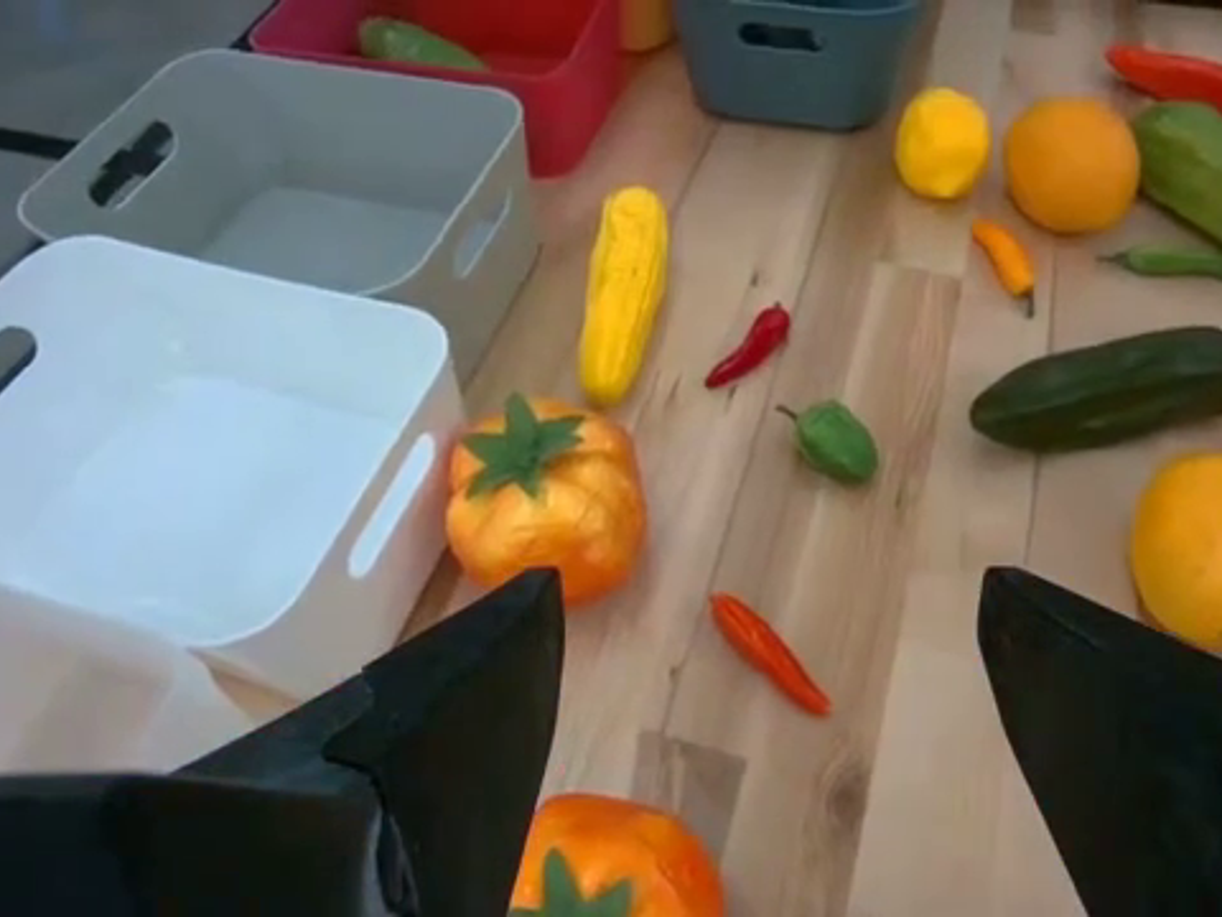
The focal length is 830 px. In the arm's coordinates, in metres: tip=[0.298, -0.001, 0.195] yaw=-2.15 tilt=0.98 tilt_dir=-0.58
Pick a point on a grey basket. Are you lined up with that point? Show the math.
Grey basket: at (327, 177)
Where the gripper would land if lowered vertically: (732, 881)
Error right in the image: about -0.217 m
Error up in the image: about 0.353 m
Image right, in the arm's axes = (cos(yaw), sin(yaw)) = (cos(-2.15), sin(-2.15)) = (-0.547, -0.837)
Image up, in the arm's axes = (-sin(yaw), cos(yaw)) = (0.837, -0.547)
Move = error right * image right + error up * image up = -0.217 * (-0.547, -0.837) + 0.353 * (0.837, -0.547) = (0.414, -0.011) m
Target = tip + move = (0.298, -0.001) + (0.414, -0.011) = (0.712, -0.012) m
Distance to move = sqrt(0.414^2 + (-0.011)^2) = 0.414 m
Lined up (within 0.02 m)? 0.414 >= 0.02, so no
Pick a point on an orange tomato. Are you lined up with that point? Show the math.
Orange tomato: at (553, 510)
Where the gripper would land if lowered vertically: (732, 881)
Error right in the image: about -0.060 m
Error up in the image: about 0.106 m
Image right, in the arm's axes = (cos(yaw), sin(yaw)) = (cos(-2.15), sin(-2.15)) = (-0.547, -0.837)
Image up, in the arm's axes = (-sin(yaw), cos(yaw)) = (0.837, -0.547)
Move = error right * image right + error up * image up = -0.060 * (-0.547, -0.837) + 0.106 * (0.837, -0.547) = (0.122, -0.008) m
Target = tip + move = (0.298, -0.001) + (0.122, -0.008) = (0.420, -0.009) m
Distance to move = sqrt(0.122^2 + (-0.008)^2) = 0.122 m
Lined up (within 0.02 m)? 0.122 >= 0.02, so no
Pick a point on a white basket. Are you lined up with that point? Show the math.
White basket: at (187, 485)
Where the gripper would land if lowered vertically: (732, 881)
Error right in the image: about -0.238 m
Error up in the image: about 0.159 m
Image right, in the arm's axes = (cos(yaw), sin(yaw)) = (cos(-2.15), sin(-2.15)) = (-0.547, -0.837)
Image up, in the arm's axes = (-sin(yaw), cos(yaw)) = (0.837, -0.547)
Move = error right * image right + error up * image up = -0.238 * (-0.547, -0.837) + 0.159 * (0.837, -0.547) = (0.263, 0.112) m
Target = tip + move = (0.298, -0.001) + (0.263, 0.112) = (0.561, 0.111) m
Distance to move = sqrt(0.263^2 + 0.112^2) = 0.286 m
Lined up (within 0.02 m)? 0.286 >= 0.02, so no
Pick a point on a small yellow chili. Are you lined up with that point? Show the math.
Small yellow chili: at (1006, 255)
Where the gripper would land if lowered vertically: (732, 881)
Error right in the image: about 0.145 m
Error up in the image: about 0.277 m
Image right, in the arm's axes = (cos(yaw), sin(yaw)) = (cos(-2.15), sin(-2.15)) = (-0.547, -0.837)
Image up, in the arm's axes = (-sin(yaw), cos(yaw)) = (0.837, -0.547)
Move = error right * image right + error up * image up = 0.145 * (-0.547, -0.837) + 0.277 * (0.837, -0.547) = (0.153, -0.273) m
Target = tip + move = (0.298, -0.001) + (0.153, -0.273) = (0.451, -0.274) m
Distance to move = sqrt(0.153^2 + (-0.273)^2) = 0.313 m
Lined up (within 0.02 m)? 0.313 >= 0.02, so no
